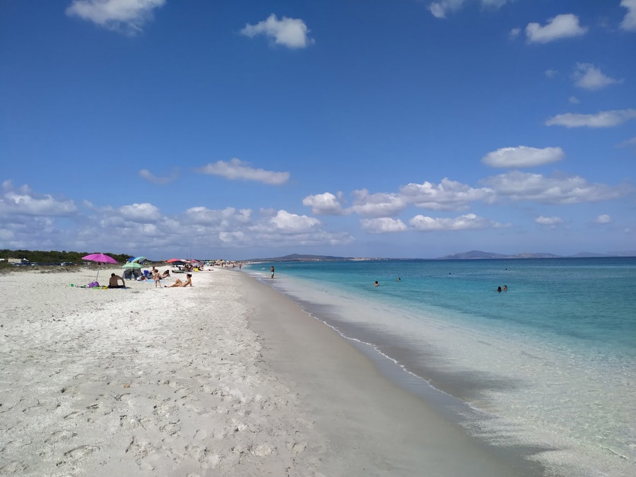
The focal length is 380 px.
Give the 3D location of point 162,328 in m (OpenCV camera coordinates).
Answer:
(-4.75, 2.77, 11.58)

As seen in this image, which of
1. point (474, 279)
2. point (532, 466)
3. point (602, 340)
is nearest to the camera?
point (532, 466)

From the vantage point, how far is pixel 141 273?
34.7m

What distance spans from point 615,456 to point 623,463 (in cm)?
20

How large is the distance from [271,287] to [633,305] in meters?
28.3

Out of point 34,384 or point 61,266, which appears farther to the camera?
point 61,266

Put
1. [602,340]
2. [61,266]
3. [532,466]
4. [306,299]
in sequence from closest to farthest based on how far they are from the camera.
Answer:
[532,466]
[602,340]
[306,299]
[61,266]

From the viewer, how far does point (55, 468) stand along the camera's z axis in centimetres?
384

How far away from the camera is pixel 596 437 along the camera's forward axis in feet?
19.0

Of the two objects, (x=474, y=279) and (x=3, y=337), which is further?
(x=474, y=279)

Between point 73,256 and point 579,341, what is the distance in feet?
240

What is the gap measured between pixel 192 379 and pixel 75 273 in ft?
133

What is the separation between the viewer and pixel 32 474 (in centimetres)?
373

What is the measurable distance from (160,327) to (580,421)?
1077 centimetres

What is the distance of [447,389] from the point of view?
7.82 meters

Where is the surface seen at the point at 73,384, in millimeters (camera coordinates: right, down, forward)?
(-3979, 2384, 6164)

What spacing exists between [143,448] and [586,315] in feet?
69.4

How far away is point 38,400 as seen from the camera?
5.45 metres

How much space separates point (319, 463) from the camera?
4.53m

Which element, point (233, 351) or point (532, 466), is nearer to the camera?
point (532, 466)

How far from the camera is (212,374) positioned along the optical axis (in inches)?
290

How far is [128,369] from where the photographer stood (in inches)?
285

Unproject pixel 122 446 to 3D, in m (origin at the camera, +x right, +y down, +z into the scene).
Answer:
(-2.27, 2.42, 4.40)
